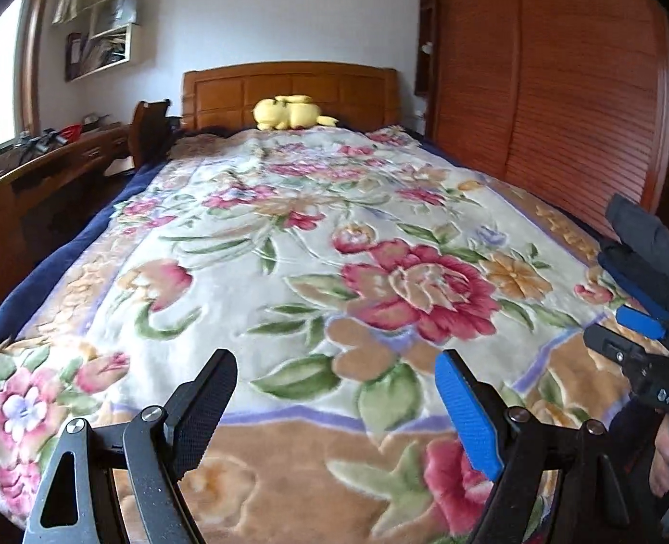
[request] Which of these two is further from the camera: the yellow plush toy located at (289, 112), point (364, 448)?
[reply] the yellow plush toy located at (289, 112)
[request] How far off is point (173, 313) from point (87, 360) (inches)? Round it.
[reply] 6 in
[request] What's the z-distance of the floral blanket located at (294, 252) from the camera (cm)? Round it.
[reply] 51 cm
